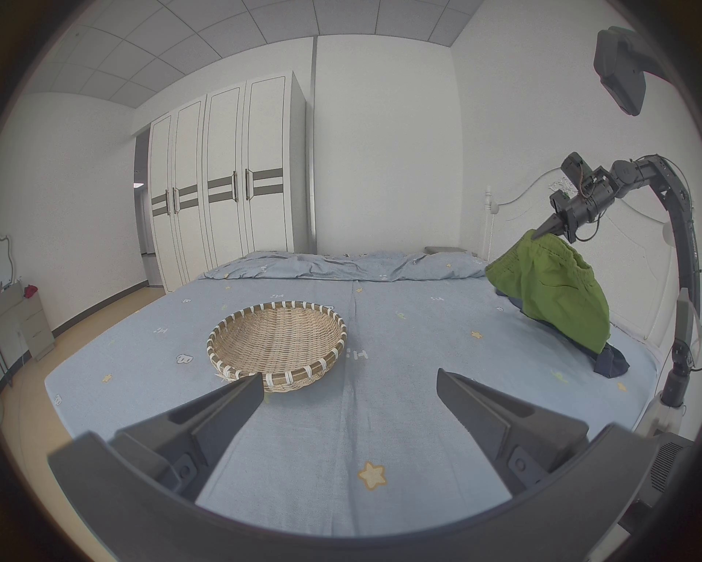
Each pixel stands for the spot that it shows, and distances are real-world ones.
Input: What's the length of the vector from point (212, 191) to point (244, 436)?
Output: approximately 5.6 feet
Input: Give me the depth of point (212, 191).
Output: approximately 4.1 feet
Input: I'd like the distance from the camera to point (435, 148).
Output: approximately 5.2 feet
Input: What distance is there between point (435, 148) and point (423, 448)?
Output: approximately 7.3 feet
Input: What's the distance from my viewpoint to point (244, 436)?
Output: approximately 0.7 feet
Input: How far is point (412, 210) located from point (268, 169)?
Output: approximately 4.5 feet
Input: What is the depth value of point (415, 213)?
Output: approximately 5.9 feet
